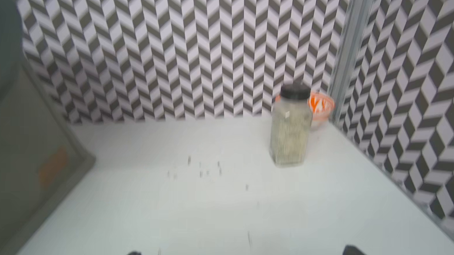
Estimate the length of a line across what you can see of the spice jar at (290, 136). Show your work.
Actual size ≈ 12.6 cm
Edges: (288, 166), (294, 83)
Size in pixels = √((294 - 288)² + (166 - 83)²) = 83 px
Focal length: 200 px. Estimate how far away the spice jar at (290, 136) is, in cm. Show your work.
Distance from the camera = focal length × actual size / size in pixels = 200 × 12.6 / 83 = 30.4 cm
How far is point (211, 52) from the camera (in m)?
0.445
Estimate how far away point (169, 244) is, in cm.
21.9
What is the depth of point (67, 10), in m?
0.387
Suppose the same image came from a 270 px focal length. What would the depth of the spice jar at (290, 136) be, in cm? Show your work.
Distance from the camera = focal length × actual size / size in pixels = 270 × 12.6 / 83 = 41.0 cm
